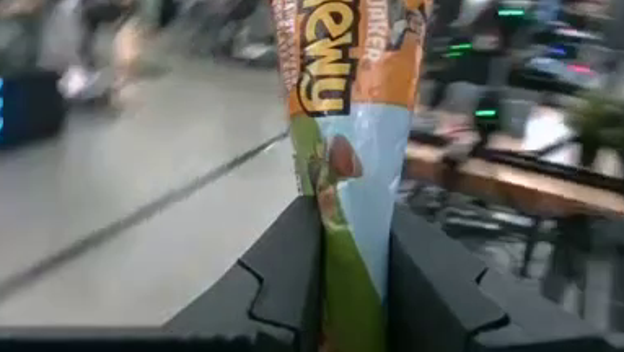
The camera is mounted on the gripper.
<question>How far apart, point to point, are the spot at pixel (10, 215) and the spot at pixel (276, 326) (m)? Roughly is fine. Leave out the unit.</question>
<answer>2.7</answer>
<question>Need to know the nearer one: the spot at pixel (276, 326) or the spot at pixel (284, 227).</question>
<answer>spot at pixel (276, 326)</answer>
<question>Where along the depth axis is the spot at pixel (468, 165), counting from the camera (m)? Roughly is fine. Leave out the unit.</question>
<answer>1.3</answer>
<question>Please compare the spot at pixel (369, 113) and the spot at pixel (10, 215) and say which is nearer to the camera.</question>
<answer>spot at pixel (369, 113)</answer>
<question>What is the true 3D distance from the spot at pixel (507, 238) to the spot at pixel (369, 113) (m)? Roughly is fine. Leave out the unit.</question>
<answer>2.4</answer>
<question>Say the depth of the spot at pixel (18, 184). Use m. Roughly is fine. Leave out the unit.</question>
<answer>2.7</answer>
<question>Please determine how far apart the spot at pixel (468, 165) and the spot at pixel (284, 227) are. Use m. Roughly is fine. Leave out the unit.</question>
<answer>1.3</answer>
